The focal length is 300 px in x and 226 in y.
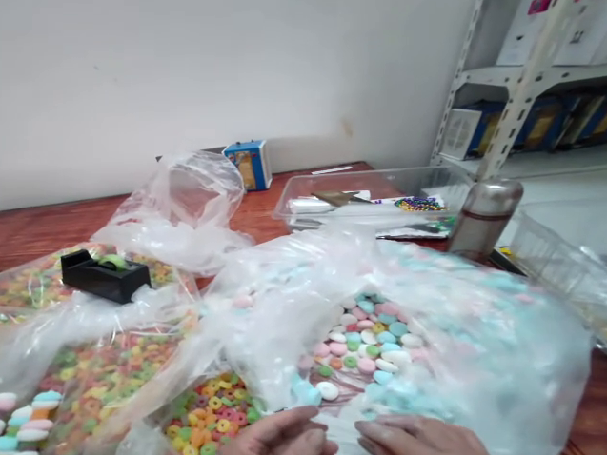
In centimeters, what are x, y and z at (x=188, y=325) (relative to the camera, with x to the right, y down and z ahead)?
(-16.6, 18.9, 39.8)

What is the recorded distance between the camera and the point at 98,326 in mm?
340

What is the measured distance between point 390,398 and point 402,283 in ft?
0.609

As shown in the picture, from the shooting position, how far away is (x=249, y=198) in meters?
0.960

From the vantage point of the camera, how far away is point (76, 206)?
3.287ft

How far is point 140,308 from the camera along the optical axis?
1.148 feet

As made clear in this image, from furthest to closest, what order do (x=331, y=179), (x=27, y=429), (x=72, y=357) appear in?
(x=331, y=179) → (x=72, y=357) → (x=27, y=429)

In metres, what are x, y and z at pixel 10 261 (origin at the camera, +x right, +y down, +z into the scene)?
(-0.784, 0.113, 0.648)

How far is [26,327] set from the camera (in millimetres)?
330

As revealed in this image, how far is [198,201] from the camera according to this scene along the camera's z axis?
0.688 m

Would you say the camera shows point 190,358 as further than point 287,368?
No

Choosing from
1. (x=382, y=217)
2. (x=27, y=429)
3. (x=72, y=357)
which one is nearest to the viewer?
(x=27, y=429)

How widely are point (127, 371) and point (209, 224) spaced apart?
39.7cm

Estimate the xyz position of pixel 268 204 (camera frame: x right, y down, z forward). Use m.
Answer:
(-0.107, -0.093, 0.908)

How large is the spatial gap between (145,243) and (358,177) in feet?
2.120

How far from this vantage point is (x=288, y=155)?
1162 mm

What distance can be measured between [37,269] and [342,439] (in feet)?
1.837

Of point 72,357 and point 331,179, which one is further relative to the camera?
point 331,179

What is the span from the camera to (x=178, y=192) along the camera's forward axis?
64.4 cm

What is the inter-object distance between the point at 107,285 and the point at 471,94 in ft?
4.034

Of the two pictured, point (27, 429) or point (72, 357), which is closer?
point (27, 429)

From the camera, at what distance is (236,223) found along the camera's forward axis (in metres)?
0.812

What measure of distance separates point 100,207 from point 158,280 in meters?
0.771
